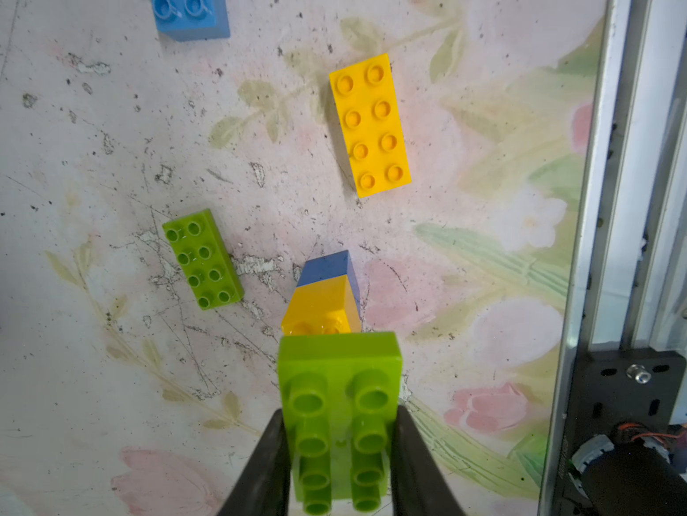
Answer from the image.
What gripper opening do I need for the green building block at x=338, y=372? (in inches) 1.2 in
How far from the camera would you say the green building block at x=338, y=372 is? (in inches) 2.9 in
